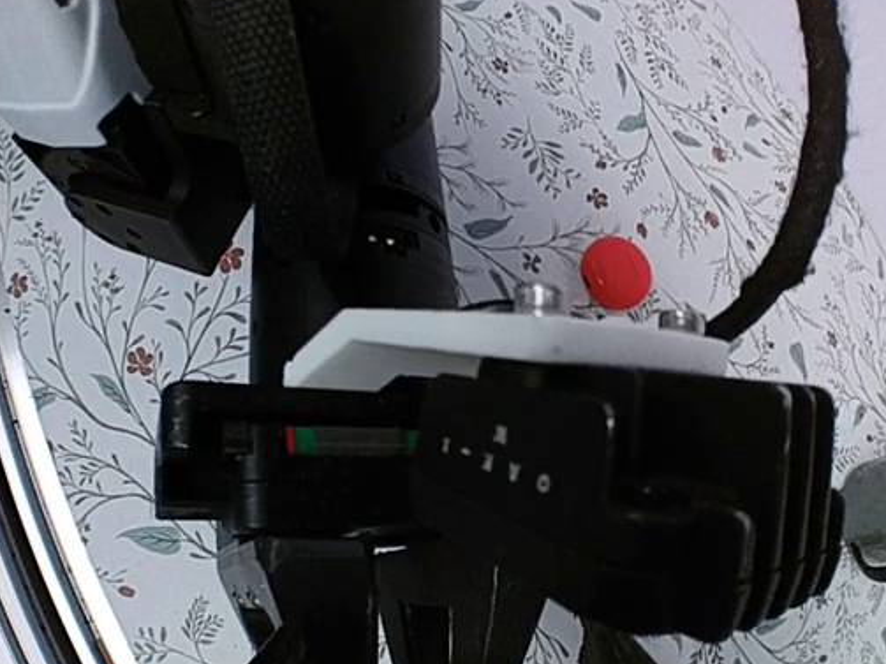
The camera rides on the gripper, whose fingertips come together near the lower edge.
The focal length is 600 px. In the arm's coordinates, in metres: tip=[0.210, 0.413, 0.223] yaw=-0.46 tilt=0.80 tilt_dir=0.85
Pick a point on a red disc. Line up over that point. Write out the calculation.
Red disc: pixel (615, 266)
Where the gripper would land: (394, 613)
Error right in the picture: about 0.166 m
Error up in the picture: about 0.179 m
Picture right, in the arm's axes = (cos(yaw), sin(yaw)) = (cos(-0.46), sin(-0.46)) = (0.896, -0.444)
Picture up, in the arm's axes = (-sin(yaw), cos(yaw)) = (0.444, 0.896)
Move = error right * picture right + error up * picture up = 0.166 * (0.896, -0.444) + 0.179 * (0.444, 0.896) = (0.228, 0.087) m
Target = tip + move = (0.210, 0.413) + (0.228, 0.087) = (0.438, 0.500) m
Length of the move = sqrt(0.228^2 + 0.087^2) = 0.244 m
Lined up to begin with (within 0.02 m)? 0.244 >= 0.02, so no
